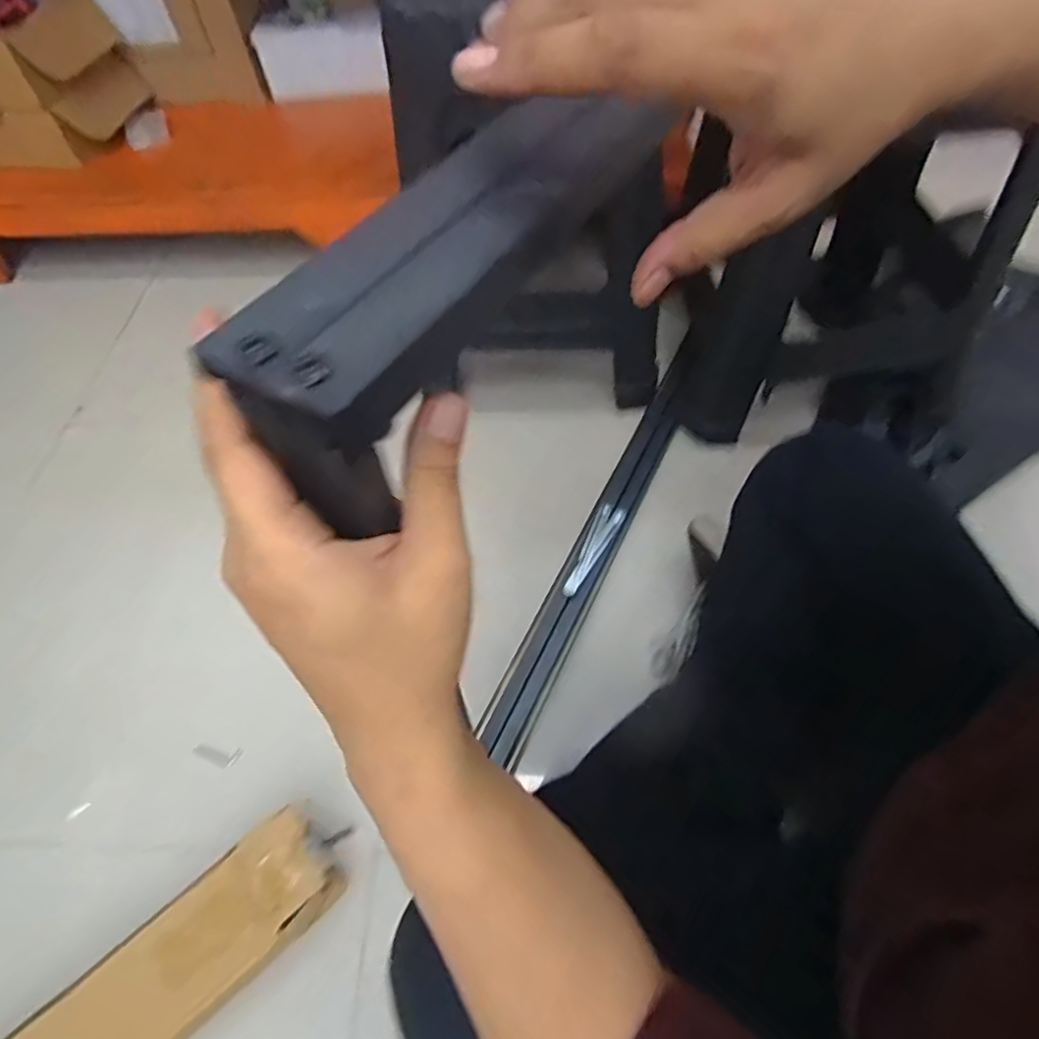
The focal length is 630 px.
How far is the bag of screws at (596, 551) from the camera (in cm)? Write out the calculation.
Endpoints: (619, 507), (564, 596)
Physical size ≈ 13.5 cm
Size in the image = sqrt((619 - 564)^2 + (596 - 507)^2) = 105 px
Depth = focal length * physical size / size in the image = 630 * 13.5 / 105 = 81.0 cm
